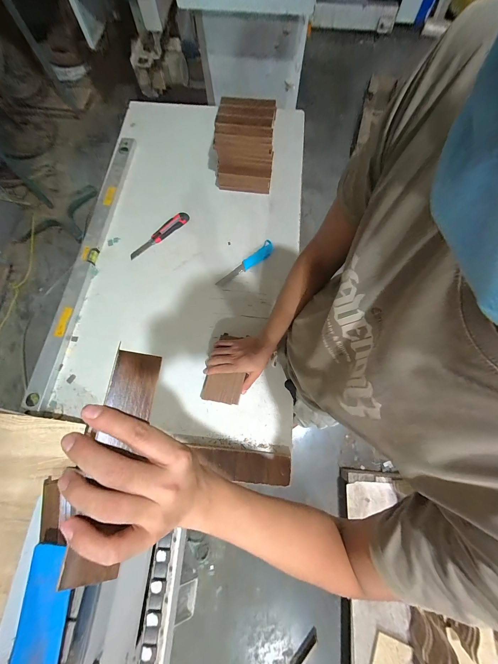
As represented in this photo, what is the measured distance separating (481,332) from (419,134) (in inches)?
6.61

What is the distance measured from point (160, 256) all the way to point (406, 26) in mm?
2462

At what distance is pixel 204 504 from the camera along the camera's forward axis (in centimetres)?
25.6

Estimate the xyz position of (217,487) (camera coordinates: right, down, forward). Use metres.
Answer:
(-0.036, 0.174, 0.270)

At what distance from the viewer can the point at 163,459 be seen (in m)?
0.202

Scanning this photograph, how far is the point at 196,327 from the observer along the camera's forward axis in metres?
0.704

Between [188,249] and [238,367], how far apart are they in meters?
0.419

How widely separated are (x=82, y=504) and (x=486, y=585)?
0.982 ft

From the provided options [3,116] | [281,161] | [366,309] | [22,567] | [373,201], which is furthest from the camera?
[3,116]

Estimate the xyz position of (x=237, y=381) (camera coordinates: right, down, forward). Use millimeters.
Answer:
(-29, 124, 609)

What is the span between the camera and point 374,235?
0.244 metres

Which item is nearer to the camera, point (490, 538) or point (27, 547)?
point (490, 538)

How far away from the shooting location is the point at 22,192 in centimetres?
159.6

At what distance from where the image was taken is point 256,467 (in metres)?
0.581

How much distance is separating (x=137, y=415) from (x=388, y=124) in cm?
35.3

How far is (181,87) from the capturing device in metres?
1.618

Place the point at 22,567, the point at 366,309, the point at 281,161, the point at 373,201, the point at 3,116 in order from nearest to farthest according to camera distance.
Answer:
1. the point at 373,201
2. the point at 366,309
3. the point at 22,567
4. the point at 281,161
5. the point at 3,116

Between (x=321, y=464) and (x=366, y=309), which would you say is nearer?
(x=366, y=309)

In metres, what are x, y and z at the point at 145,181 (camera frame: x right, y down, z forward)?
(-0.377, -0.550, 0.882)

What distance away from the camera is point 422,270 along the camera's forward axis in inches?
8.08

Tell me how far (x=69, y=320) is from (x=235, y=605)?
4.874ft

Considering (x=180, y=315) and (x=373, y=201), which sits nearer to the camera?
(x=373, y=201)

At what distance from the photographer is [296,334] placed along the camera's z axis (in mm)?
494
